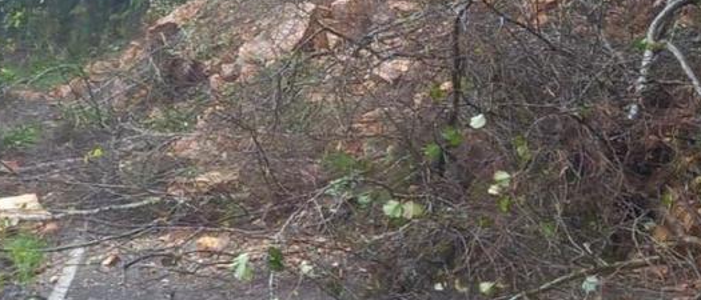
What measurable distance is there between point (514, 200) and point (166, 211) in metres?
3.11

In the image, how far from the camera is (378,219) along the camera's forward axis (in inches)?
290

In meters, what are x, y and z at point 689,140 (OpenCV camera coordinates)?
(1.98, -0.06, 7.69)

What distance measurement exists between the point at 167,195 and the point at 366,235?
2.21m

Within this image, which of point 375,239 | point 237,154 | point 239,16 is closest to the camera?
point 375,239

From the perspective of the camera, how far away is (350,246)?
7.31 metres

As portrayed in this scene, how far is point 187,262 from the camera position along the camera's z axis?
8443mm

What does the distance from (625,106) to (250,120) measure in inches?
105

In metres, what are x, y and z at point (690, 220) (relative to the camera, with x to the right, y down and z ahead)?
(1.95, 0.40, 7.55)

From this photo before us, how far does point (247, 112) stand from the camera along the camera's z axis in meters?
9.20

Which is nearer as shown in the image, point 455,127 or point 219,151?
point 455,127

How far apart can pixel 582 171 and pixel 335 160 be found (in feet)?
4.99

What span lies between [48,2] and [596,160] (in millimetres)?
21151

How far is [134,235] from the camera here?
351 inches

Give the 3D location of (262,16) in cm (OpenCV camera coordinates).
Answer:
(-92, -139, 1333)

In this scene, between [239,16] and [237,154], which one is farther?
[239,16]

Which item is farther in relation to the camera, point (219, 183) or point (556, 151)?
point (219, 183)

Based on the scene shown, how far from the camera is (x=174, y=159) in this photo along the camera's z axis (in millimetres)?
9532

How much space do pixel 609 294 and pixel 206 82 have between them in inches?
238

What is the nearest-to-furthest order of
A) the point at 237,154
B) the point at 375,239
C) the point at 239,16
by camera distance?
1. the point at 375,239
2. the point at 237,154
3. the point at 239,16

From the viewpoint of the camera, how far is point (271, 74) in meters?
9.45

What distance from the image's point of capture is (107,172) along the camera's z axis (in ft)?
31.9

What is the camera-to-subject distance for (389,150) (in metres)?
7.98
